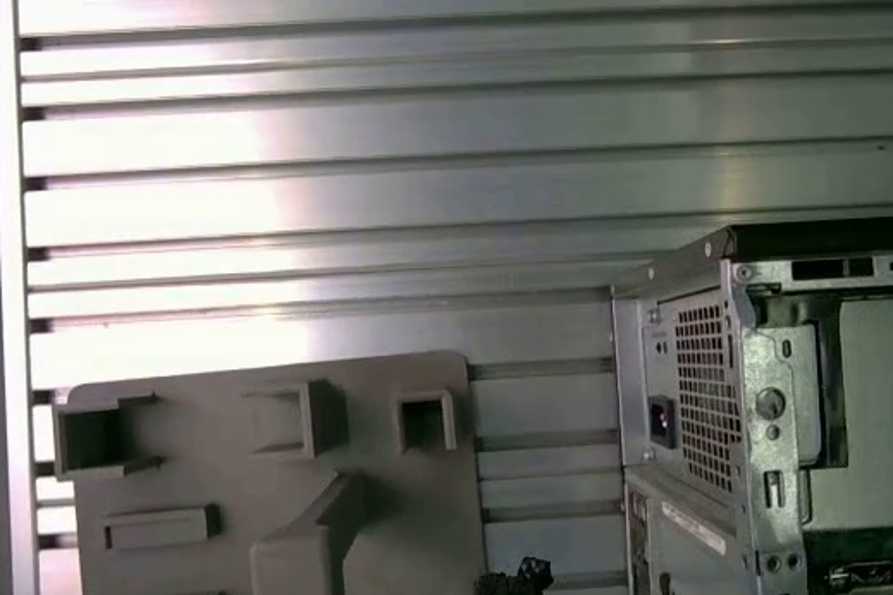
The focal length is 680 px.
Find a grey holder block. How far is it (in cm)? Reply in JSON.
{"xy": [298, 559], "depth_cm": 23.1}
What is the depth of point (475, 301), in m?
0.38
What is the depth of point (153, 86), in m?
0.38
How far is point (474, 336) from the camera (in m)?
0.38
